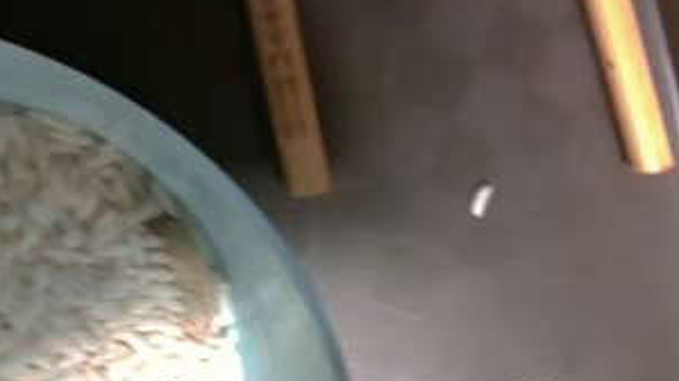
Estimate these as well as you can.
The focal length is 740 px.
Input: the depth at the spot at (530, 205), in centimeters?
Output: 14.2 centimeters.
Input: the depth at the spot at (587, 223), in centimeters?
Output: 14.6 centimeters.
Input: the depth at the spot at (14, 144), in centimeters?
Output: 11.2 centimeters.
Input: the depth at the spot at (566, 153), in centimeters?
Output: 14.1 centimeters.
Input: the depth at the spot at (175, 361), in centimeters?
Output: 12.5 centimeters.
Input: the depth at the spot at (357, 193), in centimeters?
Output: 13.4 centimeters.
